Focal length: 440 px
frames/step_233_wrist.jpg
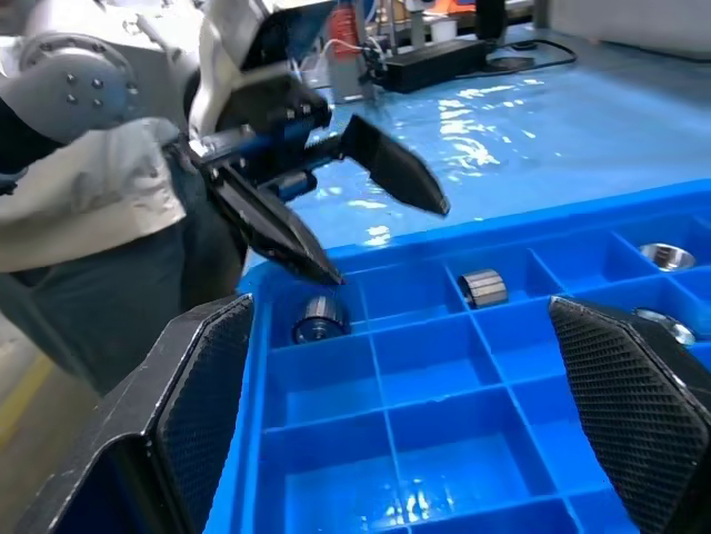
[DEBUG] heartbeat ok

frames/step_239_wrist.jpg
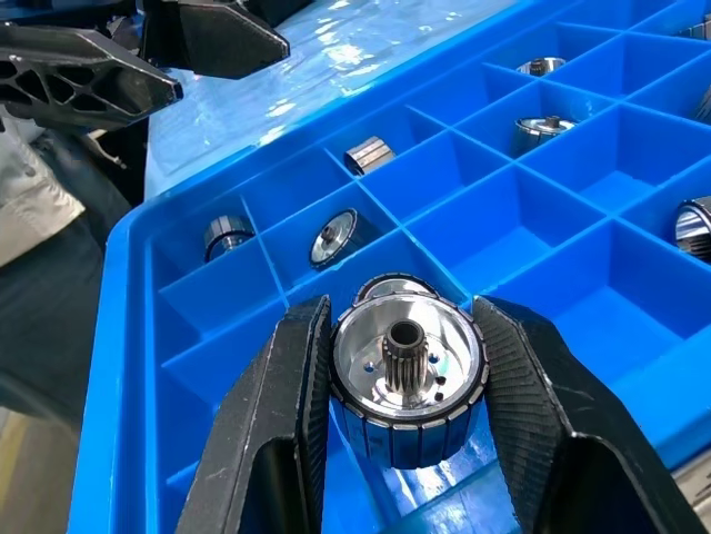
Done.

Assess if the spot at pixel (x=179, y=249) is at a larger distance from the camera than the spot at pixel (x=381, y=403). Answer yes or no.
Yes.
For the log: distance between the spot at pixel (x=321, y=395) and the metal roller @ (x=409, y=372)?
1.7cm.
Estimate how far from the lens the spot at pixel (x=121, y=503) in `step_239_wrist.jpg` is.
10.9cm.
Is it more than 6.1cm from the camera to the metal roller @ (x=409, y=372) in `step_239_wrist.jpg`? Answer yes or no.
Yes.
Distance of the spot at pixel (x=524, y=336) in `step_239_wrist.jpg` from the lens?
7.4cm.
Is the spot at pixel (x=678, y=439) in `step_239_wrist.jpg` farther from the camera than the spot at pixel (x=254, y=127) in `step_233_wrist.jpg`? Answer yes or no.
No.
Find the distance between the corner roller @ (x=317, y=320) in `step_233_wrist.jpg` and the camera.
24.0cm.
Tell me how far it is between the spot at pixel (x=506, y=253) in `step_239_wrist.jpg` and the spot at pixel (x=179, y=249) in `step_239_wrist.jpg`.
16.4cm.
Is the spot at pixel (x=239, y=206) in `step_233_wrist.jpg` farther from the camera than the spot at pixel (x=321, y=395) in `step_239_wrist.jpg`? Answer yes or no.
Yes.
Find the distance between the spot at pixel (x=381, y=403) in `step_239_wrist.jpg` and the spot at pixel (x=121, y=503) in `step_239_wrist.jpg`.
7.6cm.
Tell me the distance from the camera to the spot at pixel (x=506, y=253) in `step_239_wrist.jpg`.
18.8cm.
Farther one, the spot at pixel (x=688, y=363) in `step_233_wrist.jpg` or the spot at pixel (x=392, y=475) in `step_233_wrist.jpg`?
The spot at pixel (x=392, y=475) in `step_233_wrist.jpg`.
